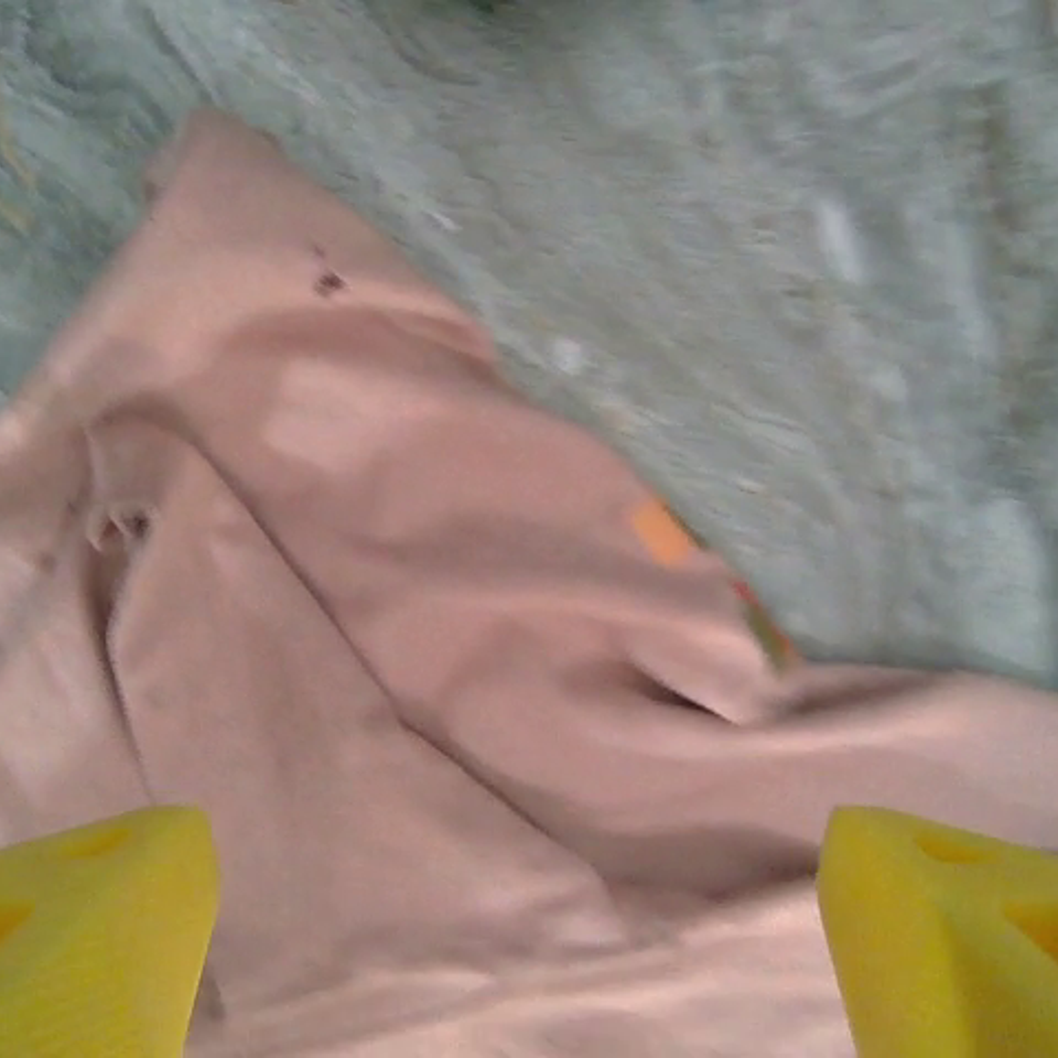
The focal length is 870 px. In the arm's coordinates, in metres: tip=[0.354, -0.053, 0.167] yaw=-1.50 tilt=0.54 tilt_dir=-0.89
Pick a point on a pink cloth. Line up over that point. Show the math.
Pink cloth: pixel (428, 662)
Going straight down, the gripper lands at: (268, 595)
Offset right in the image ≈ 0.046 m
Offset up in the image ≈ -0.026 m
Image right, in the arm's axes = (cos(yaw), sin(yaw)) = (cos(-1.50), sin(-1.50)) = (0.071, -0.997)
Image up, in the arm's axes = (-sin(yaw), cos(yaw)) = (0.997, 0.071)
Move = offset right × image right + offset up × image up = 0.046 × (0.071, -0.997) + (-0.026) × (0.997, 0.071) = (-0.023, -0.048) m
New position = tip + move = (0.354, -0.053) + (-0.023, -0.048) = (0.331, -0.101) m
Length of the move = √((-0.023)² + (-0.048)²) = 0.053 m
Lined up to begin with (within 0.02 m)? 0.053 ≥ 0.02, so no
